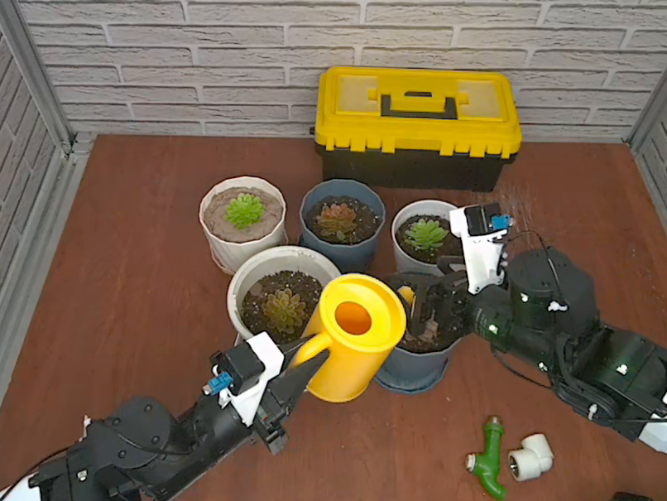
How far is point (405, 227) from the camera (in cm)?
98.5
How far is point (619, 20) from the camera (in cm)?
105.6
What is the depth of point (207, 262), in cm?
102.4
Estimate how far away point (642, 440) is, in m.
0.52
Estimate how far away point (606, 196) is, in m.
1.15
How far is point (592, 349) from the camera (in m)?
0.56
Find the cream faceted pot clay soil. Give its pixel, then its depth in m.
(241, 216), 0.952 m
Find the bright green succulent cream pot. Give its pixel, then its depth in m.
(245, 210), 0.956 m
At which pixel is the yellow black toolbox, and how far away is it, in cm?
(409, 128), 101.9 cm
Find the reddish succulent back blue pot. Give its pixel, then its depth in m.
(336, 219), 0.966 m
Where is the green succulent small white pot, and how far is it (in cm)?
(424, 234), 95.1 cm
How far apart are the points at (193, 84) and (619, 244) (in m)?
0.85
